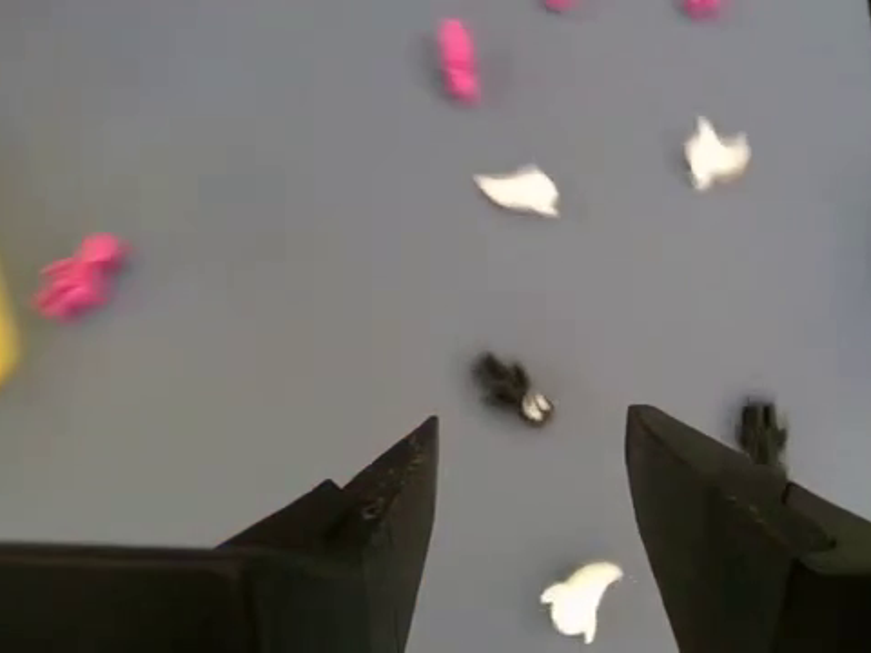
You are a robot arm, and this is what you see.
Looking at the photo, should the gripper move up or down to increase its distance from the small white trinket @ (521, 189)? Down
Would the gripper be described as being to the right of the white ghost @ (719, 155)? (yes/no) No
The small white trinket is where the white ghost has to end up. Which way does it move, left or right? Left
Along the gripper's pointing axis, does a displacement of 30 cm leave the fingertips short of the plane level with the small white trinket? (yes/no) No
